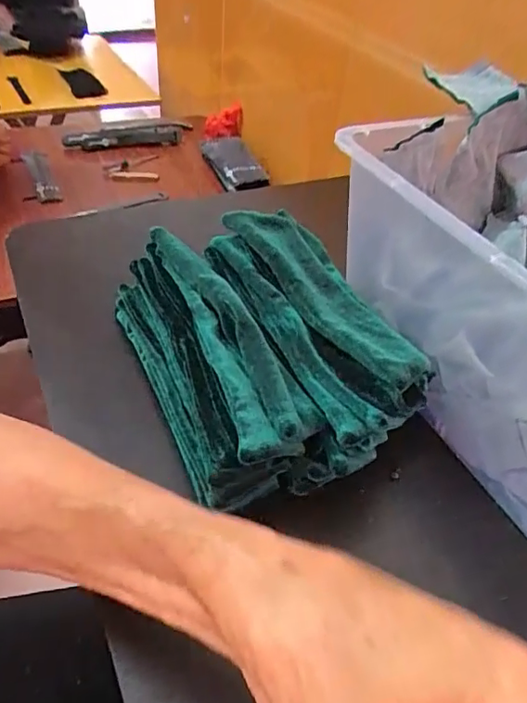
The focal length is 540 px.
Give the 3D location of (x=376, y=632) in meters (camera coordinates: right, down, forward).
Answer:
(0.029, 0.072, 0.138)

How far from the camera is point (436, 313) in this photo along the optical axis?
32.8cm

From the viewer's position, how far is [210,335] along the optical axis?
0.298 meters

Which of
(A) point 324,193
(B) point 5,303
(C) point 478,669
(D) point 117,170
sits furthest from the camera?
(D) point 117,170

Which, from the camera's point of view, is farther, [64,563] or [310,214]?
[310,214]

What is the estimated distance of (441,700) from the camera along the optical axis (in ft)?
0.424

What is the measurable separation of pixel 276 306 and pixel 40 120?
50.80 inches

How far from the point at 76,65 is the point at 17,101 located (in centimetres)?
33.5

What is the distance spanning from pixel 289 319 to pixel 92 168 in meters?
0.997

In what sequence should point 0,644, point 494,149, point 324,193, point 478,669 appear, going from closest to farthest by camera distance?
point 478,669, point 494,149, point 0,644, point 324,193

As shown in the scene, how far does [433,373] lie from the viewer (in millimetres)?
322

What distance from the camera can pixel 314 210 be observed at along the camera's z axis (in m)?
0.640

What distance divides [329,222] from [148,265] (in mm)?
343

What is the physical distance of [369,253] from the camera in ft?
1.186

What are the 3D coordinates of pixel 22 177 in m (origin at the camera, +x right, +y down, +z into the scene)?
(-0.490, -0.354, 1.092)

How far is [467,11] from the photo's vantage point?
100.5 centimetres

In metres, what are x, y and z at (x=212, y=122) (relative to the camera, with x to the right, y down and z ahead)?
(-0.113, -0.509, 1.194)

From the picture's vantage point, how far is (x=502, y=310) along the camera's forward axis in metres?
0.291

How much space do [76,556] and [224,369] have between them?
11.3 cm

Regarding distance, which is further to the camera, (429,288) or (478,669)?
(429,288)

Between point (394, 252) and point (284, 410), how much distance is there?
0.486 feet

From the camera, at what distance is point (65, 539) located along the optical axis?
0.208 meters

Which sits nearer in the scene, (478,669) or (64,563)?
(478,669)
